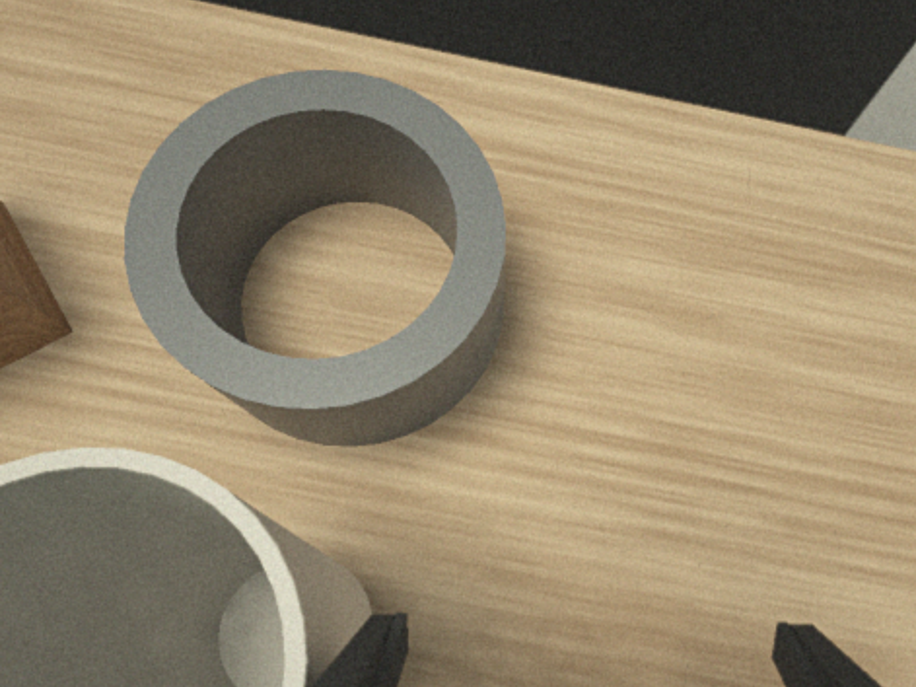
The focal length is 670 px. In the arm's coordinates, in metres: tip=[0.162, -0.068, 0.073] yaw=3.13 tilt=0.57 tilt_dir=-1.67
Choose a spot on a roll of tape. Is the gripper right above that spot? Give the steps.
Roll of tape: at (282, 178)
Where the gripper would land: (552, 615)
Error right in the image ≈ -0.093 m
Error up in the image ≈ 0.135 m
Image right, in the arm's axes = (cos(yaw), sin(yaw)) = (cos(3.13), sin(3.13)) = (-1.000, 0.012)
Image up, in the arm's axes = (-sin(yaw), cos(yaw)) = (-0.012, -1.000)
Move = error right * image right + error up * image up = -0.093 * (-1.000, 0.012) + 0.135 * (-0.012, -1.000) = (0.091, -0.136) m
New position = tip + move = (0.162, -0.068) + (0.091, -0.136) = (0.253, -0.204) m
Length of the move = sqrt(0.091^2 + (-0.136)^2) = 0.164 m
Lined up (within 0.02 m)? 0.164 >= 0.02, so no
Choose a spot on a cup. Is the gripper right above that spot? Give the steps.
Cup: at (137, 672)
Where the gripper would land: (552, 615)
Error right in the image ≈ -0.103 m
Error up in the image ≈ -0.014 m
Image right, in the arm's axes = (cos(yaw), sin(yaw)) = (cos(3.13), sin(3.13)) = (-1.000, 0.012)
Image up, in the arm's axes = (-sin(yaw), cos(yaw)) = (-0.012, -1.000)
Move = error right * image right + error up * image up = -0.103 * (-1.000, 0.012) + (-0.014) * (-0.012, -1.000) = (0.103, 0.013) m
New position = tip + move = (0.162, -0.068) + (0.103, 0.013) = (0.265, -0.055) m
Length of the move = sqrt(0.103^2 + 0.013^2) = 0.104 m
Lined up (within 0.02 m)? 0.104 >= 0.02, so no
